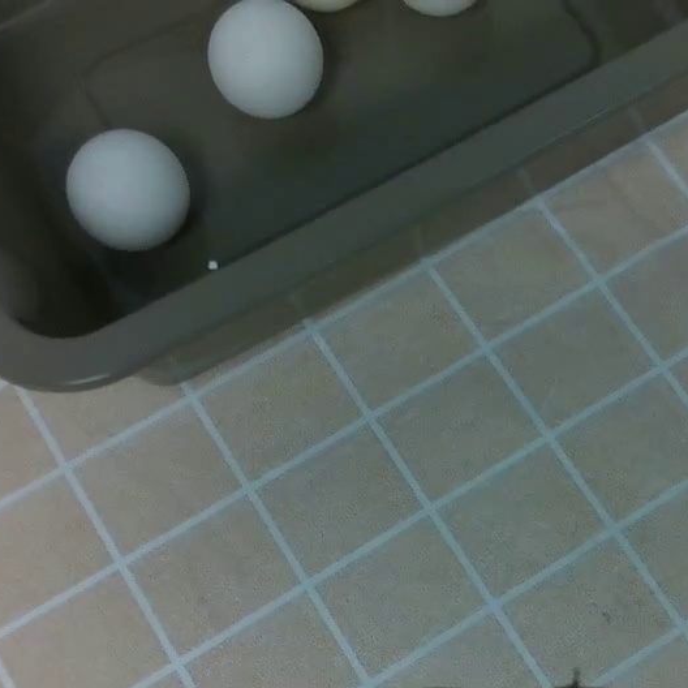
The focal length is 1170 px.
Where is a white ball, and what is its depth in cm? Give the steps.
Position in the image: (125, 177)
Edge pixels: (86, 231), (168, 149)
Size in the image = √((168 − 86)² + (231 − 149)²) = 116 px
True size ≈ 3.9 cm
Distance from the camera = focal length × true size ÷ size in the image = 1170 × 3.9 ÷ 116 = 39.3 cm
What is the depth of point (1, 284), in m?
0.33
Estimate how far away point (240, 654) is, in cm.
37.9
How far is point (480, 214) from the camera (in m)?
0.42
